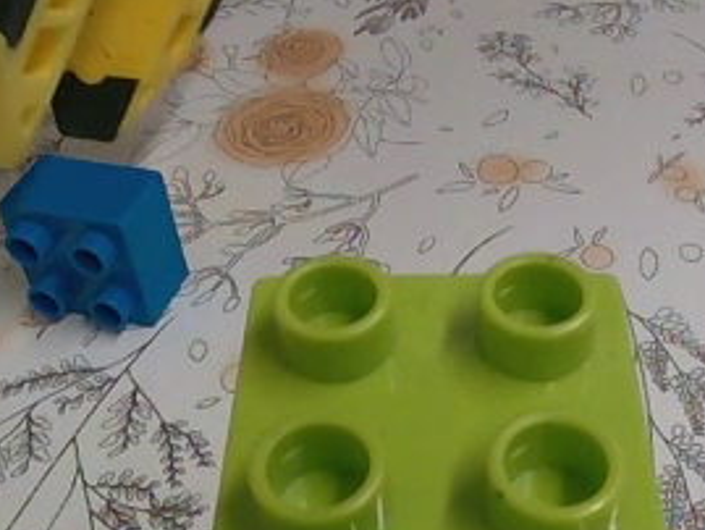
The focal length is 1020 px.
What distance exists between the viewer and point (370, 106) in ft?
0.991

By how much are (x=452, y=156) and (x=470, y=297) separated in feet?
0.655

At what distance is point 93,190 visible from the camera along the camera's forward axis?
0.226 m

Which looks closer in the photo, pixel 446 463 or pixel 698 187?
pixel 446 463

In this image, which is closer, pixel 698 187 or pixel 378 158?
pixel 698 187

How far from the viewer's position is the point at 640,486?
0.070m

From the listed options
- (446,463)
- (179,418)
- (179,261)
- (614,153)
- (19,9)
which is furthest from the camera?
(614,153)

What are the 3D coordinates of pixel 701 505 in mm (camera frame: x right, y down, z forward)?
(67, 46, 190)

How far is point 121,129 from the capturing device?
240 millimetres

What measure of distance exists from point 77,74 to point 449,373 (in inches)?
7.05

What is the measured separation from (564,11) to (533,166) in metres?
0.085

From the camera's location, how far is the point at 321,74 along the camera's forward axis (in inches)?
12.54

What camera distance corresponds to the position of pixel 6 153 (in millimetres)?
193

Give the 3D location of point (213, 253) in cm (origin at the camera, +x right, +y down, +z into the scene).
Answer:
(-3.4, -0.3, 25.8)

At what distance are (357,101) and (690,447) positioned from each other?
0.150m

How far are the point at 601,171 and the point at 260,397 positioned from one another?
8.18 inches

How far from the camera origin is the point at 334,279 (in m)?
0.084

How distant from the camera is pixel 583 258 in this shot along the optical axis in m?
0.245

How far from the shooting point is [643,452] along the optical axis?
0.236 feet

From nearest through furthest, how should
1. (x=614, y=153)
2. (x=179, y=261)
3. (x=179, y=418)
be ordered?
(x=179, y=418) < (x=179, y=261) < (x=614, y=153)

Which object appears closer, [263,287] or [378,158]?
[263,287]

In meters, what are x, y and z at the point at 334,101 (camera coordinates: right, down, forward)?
(-0.005, -0.048, 0.306)

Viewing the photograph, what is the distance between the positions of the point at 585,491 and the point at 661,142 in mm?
224
